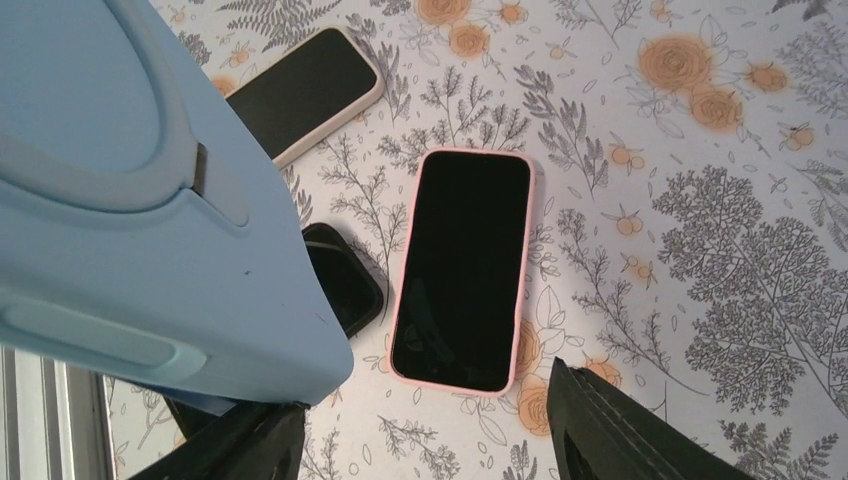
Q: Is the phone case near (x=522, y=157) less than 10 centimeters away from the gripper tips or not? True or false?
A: false
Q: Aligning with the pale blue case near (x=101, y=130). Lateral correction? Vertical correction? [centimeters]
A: left: 5.1 centimeters / up: 5.9 centimeters
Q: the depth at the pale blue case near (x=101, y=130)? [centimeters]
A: approx. 6.4 centimeters
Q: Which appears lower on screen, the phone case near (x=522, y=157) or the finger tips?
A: the finger tips
